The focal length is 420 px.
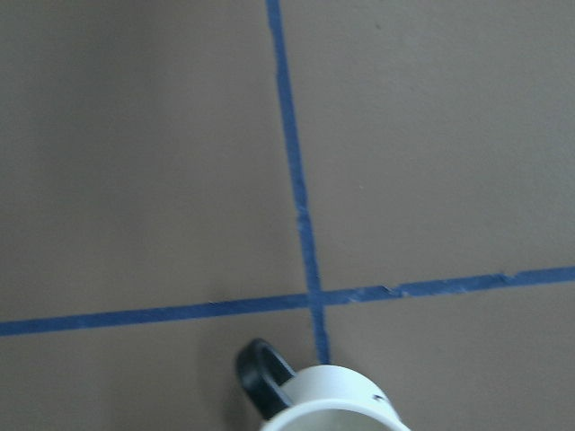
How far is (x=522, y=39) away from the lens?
0.296m

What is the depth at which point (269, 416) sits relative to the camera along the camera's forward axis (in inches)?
8.91

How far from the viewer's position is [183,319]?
294mm

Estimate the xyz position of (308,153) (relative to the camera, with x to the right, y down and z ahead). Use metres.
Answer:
(0.015, -0.046, 0.299)

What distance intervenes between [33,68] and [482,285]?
36.5cm

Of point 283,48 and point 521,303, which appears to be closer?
point 521,303

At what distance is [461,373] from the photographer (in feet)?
0.916

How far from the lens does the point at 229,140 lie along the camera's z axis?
0.303m

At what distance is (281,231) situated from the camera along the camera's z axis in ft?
0.968

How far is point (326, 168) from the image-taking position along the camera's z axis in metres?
0.297

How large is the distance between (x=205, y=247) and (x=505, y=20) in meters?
0.270

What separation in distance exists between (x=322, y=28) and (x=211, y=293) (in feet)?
0.683

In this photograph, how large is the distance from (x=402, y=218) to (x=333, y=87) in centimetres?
10.6

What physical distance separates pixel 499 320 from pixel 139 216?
260mm

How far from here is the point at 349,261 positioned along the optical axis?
290mm

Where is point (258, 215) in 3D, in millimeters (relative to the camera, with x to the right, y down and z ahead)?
(-21, -1, 297)

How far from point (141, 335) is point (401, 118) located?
0.240 m

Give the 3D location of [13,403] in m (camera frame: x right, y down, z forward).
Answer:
(-0.197, 0.134, 0.298)

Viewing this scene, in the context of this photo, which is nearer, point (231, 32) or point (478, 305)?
point (478, 305)

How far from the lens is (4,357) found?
30.0 centimetres
